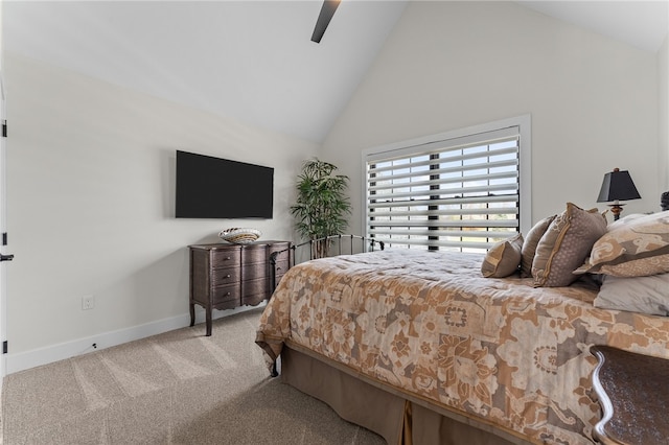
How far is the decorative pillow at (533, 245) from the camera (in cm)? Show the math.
Endpoints: (550, 215), (523, 277)
Actual size: about 36.0 cm
Size in pixels = sqrt((550 - 523)^2 + (277 - 215)^2) = 68 px
Focal length: about 310 px
Depth = focal length * actual size / size in pixels = 310 * 36.0 / 68 = 164.1 cm
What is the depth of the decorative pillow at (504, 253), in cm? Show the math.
Endpoints: (521, 234), (483, 277)
Actual size: about 30.0 cm
Size in pixels = sqrt((521 - 483)^2 + (277 - 234)^2) = 57 px
Depth = focal length * actual size / size in pixels = 310 * 30.0 / 57 = 163.2 cm
